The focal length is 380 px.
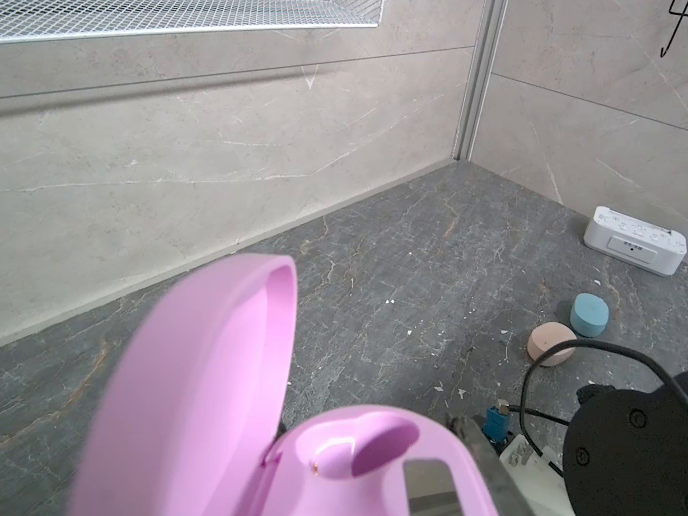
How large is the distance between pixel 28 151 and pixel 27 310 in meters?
0.173

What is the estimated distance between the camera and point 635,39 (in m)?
0.593

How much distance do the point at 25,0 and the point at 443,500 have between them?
0.448 metres

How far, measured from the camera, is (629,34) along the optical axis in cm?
59.6

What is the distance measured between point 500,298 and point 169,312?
1.682ft

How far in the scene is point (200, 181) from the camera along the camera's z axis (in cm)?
51.8

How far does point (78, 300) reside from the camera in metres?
0.483

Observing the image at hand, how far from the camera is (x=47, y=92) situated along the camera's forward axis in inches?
14.79

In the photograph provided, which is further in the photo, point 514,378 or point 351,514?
point 514,378

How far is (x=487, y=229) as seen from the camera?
645 millimetres

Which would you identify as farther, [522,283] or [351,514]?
[522,283]

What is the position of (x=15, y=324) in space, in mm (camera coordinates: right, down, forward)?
(-355, 66, 444)

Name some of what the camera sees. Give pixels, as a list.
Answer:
- open lilac case (359, 496)

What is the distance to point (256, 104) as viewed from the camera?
0.517 meters

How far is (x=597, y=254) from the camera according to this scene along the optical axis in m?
0.603

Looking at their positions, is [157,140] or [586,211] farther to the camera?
[586,211]

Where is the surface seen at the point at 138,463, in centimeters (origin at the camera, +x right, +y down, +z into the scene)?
(-2.7, 2.5, 5.3)

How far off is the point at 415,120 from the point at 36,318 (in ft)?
2.192
